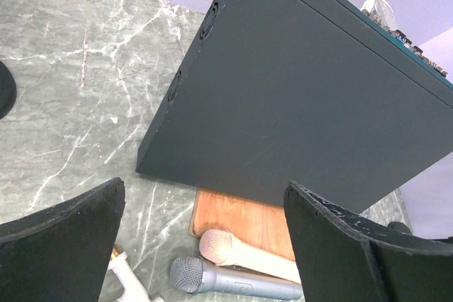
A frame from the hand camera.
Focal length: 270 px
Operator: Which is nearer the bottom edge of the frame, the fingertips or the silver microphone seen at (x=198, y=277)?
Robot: the silver microphone seen at (x=198, y=277)
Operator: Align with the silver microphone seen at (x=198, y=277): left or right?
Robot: left
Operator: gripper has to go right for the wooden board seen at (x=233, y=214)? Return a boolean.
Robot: true
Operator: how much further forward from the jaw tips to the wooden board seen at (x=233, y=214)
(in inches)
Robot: approx. 4.8 in
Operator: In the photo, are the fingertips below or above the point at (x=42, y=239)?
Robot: above
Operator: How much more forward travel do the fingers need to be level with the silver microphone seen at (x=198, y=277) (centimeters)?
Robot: approx. 1.6 cm
